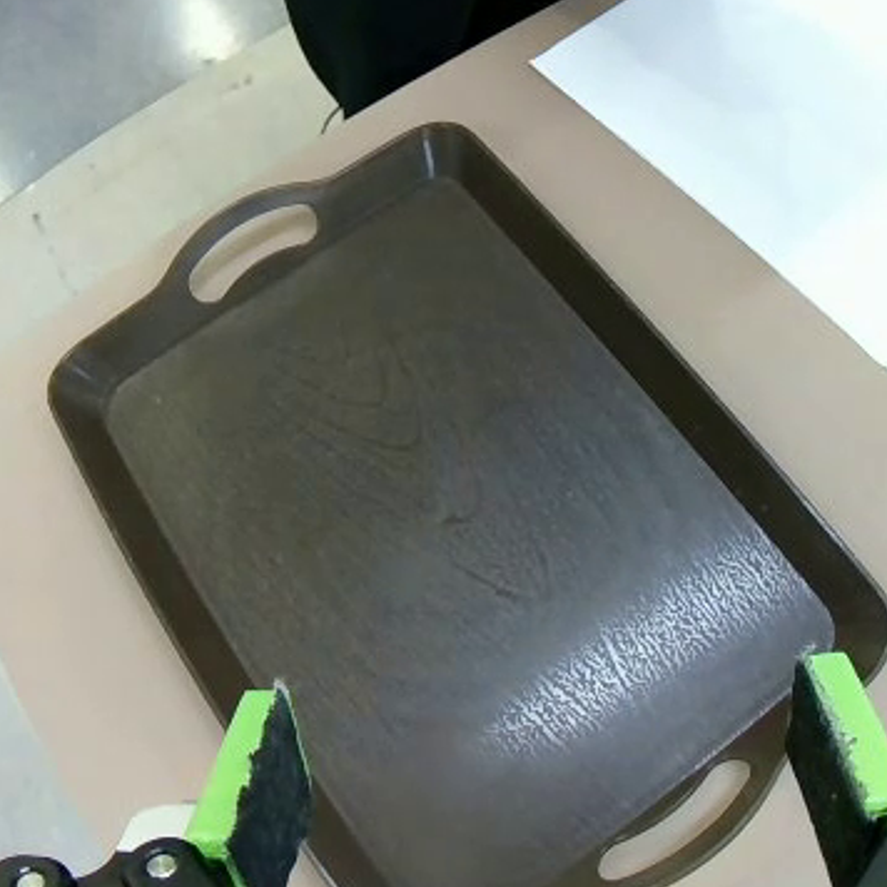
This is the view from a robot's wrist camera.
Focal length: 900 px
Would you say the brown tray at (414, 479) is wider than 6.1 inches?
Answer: yes
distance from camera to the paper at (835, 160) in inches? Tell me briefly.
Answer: Somewhere near 20.8 inches.
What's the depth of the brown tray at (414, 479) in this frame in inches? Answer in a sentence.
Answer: That's 18.1 inches.
